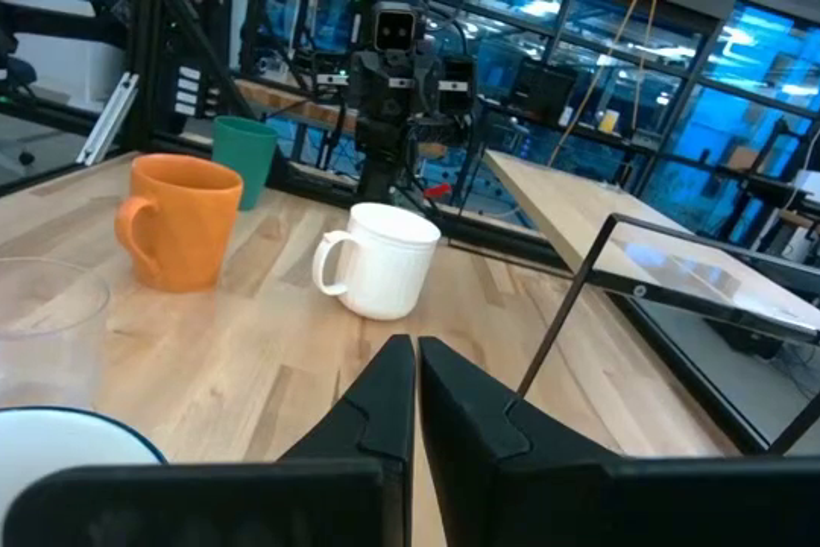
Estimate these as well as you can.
the orange mug at [176, 215] depth (from camera): 378 mm.
the dark green cup at [245, 139] depth (from camera): 575 mm.
the orange mug at [176, 215] physical width: 85 mm.
the orange mug at [176, 215] measured length: 120 mm.
